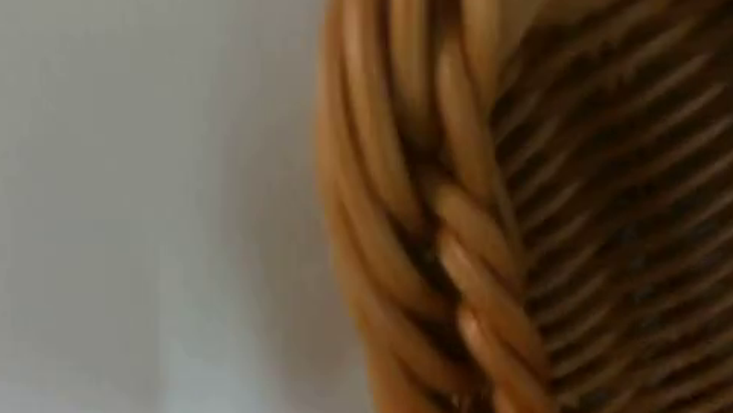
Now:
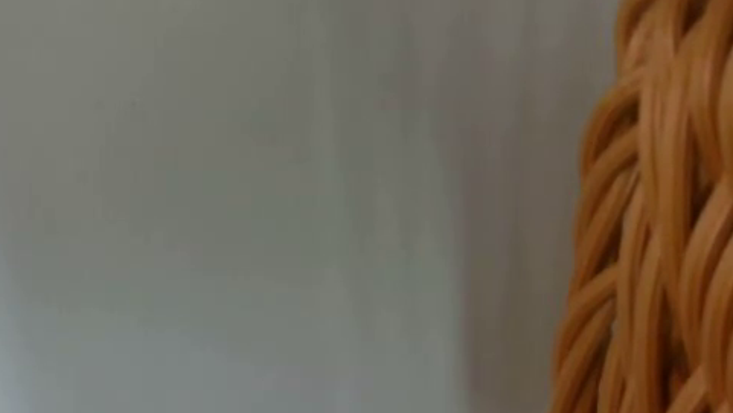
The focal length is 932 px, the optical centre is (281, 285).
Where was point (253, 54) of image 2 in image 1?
out of view
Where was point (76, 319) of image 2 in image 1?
out of view
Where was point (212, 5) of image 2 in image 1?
out of view
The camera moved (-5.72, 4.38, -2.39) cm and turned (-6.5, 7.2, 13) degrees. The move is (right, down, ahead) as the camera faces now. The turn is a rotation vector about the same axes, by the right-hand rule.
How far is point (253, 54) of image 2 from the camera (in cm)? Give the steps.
Match in image 1: out of view, so can't triangulate
Depth by eye ≈ 16.3 cm
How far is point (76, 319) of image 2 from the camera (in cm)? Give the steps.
Match in image 1: out of view, so can't triangulate
Depth by eye ≈ 16.4 cm
